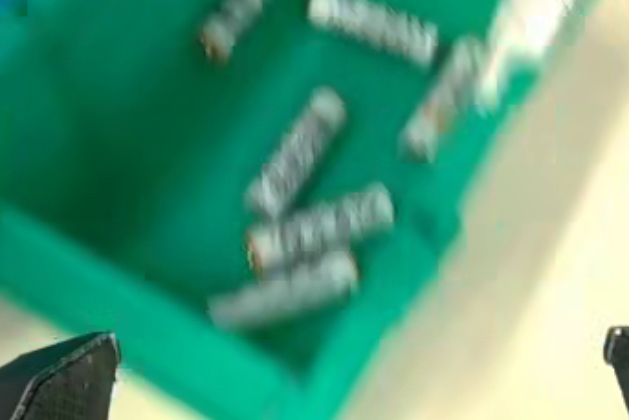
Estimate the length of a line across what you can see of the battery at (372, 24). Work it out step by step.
Physical size: about 5.1 cm
Edge pixels: (311, 0), (435, 49)
Size in pixels = sqrt((435 - 311)^2 + (49 - 0)^2) = 133 px
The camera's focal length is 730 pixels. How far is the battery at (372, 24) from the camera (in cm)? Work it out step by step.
Depth = focal length * physical size / size in pixels = 730 * 5.1 / 133 = 28.0 cm
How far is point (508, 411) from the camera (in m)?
0.227
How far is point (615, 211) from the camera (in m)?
0.255
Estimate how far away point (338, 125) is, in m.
0.264
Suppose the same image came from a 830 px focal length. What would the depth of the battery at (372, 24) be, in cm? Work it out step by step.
Depth = focal length * physical size / size in pixels = 830 * 5.1 / 133 = 31.8 cm
